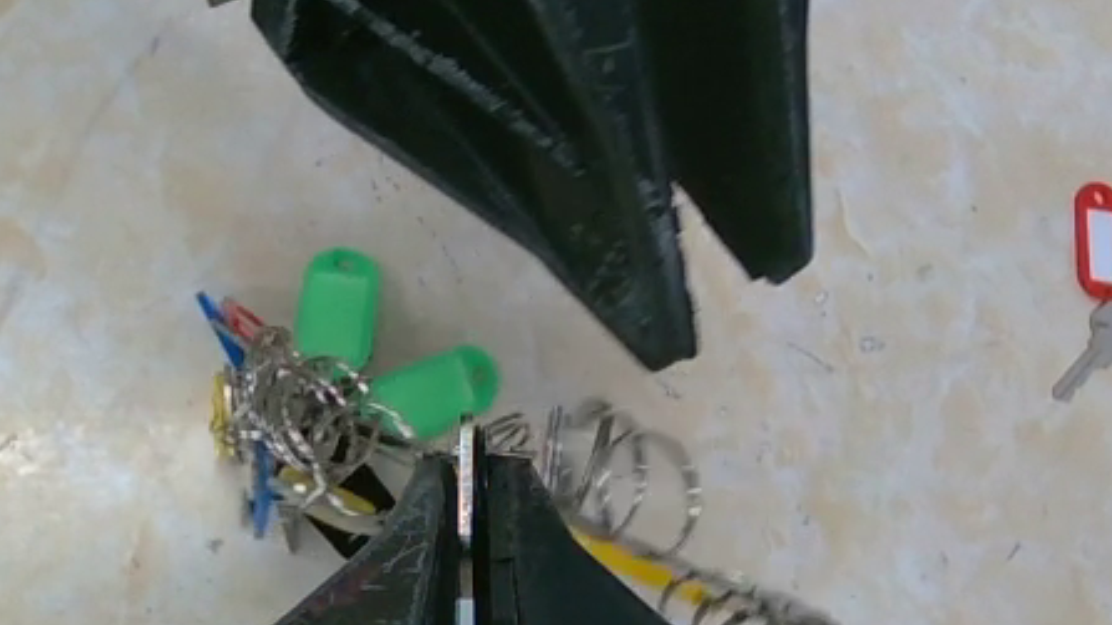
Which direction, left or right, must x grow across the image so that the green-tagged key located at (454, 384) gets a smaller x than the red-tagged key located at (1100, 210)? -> right
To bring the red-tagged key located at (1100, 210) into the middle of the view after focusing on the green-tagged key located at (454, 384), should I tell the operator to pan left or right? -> right
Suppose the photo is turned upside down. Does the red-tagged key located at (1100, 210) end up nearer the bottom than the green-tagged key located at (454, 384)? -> yes
